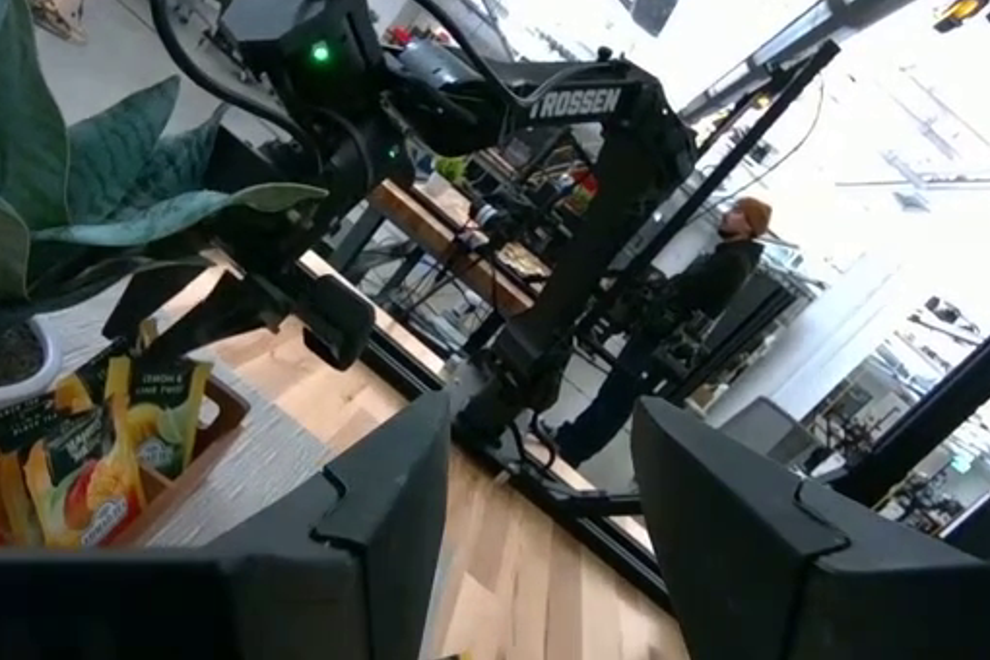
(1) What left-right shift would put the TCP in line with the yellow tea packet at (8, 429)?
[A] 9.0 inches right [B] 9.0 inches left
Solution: B
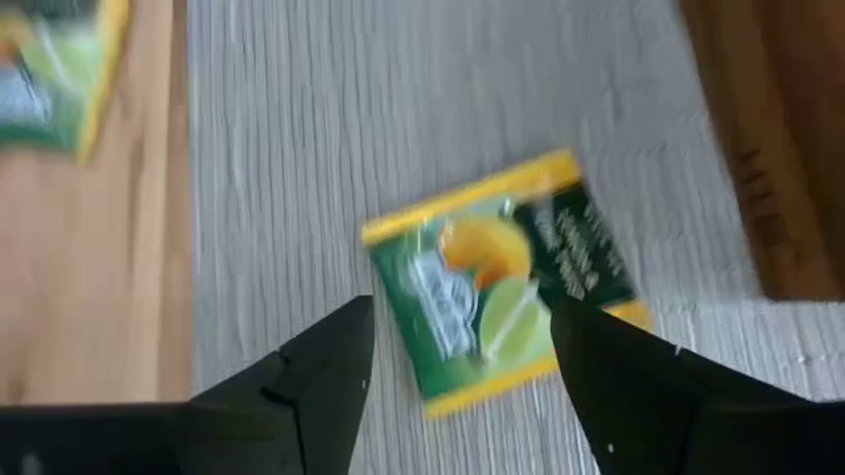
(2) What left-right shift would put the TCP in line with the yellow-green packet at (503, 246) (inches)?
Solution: 0.5 inches right
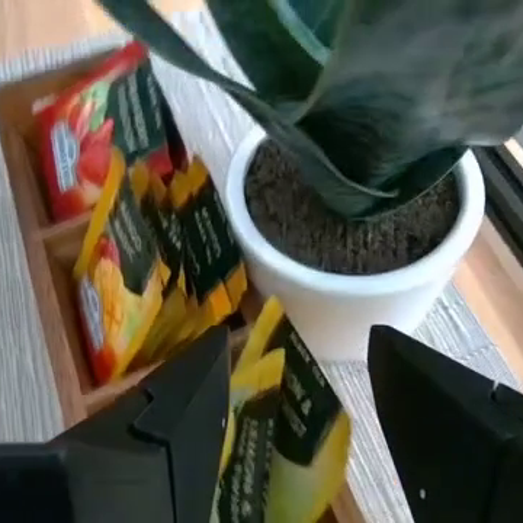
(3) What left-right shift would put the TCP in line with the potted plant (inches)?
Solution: 0.6 inches right
